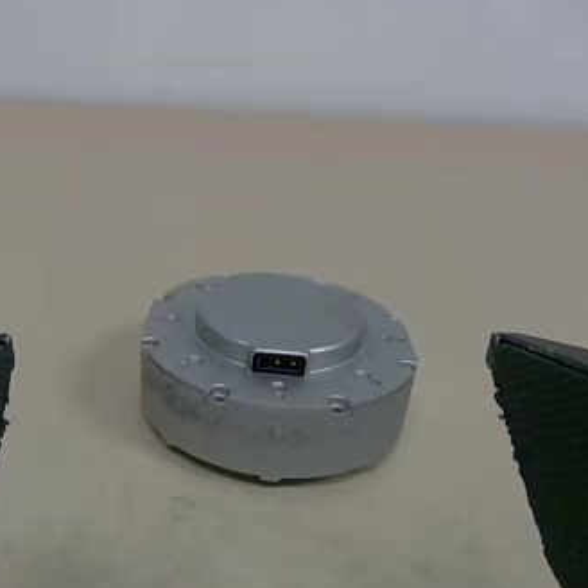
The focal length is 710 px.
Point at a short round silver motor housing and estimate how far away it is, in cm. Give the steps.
Location: (276, 377)
Edges: (142, 377), (413, 377)
Size in pixels = 413 - 142 = 271 px
Real size ≈ 8.1 cm
Distance = focal length · real size / size in pixels = 710 · 8.1 / 271 = 21.2 cm
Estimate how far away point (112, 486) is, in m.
0.203
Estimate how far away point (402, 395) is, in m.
0.210
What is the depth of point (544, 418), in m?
0.088
